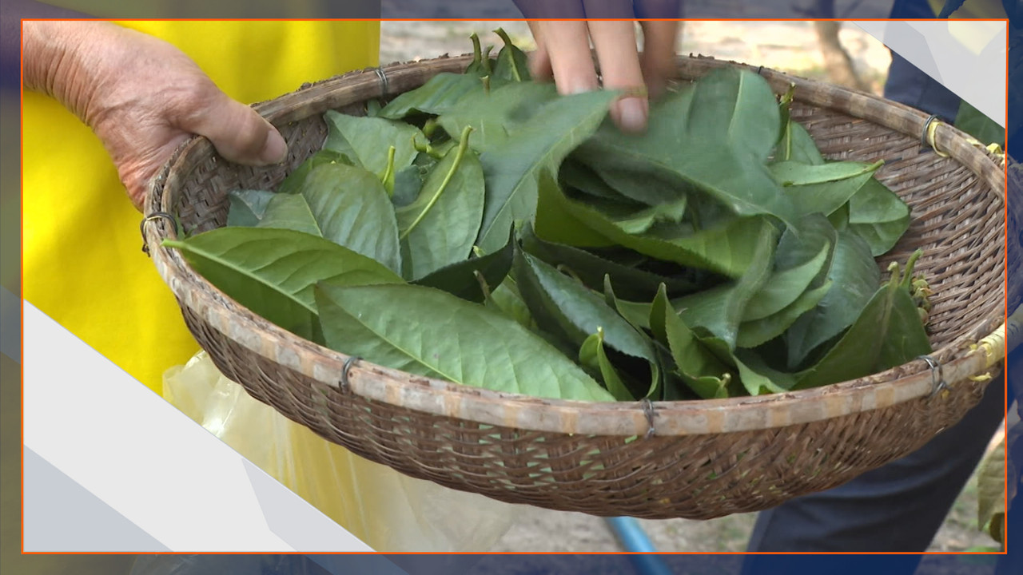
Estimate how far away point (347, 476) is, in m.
1.785
